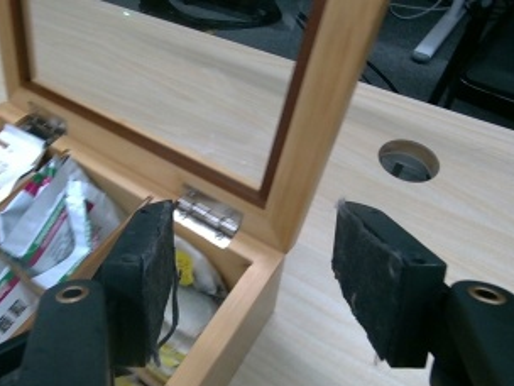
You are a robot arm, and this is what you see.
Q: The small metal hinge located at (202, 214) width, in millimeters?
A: 19 mm
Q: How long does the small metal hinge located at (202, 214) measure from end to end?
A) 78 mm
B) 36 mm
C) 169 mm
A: B)
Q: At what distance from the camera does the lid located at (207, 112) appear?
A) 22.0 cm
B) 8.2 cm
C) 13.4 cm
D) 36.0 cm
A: D)
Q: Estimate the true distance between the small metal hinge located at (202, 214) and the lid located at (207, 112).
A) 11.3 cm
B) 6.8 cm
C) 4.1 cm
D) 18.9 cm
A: D)
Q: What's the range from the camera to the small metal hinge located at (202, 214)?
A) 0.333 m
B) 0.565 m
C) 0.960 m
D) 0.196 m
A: D)
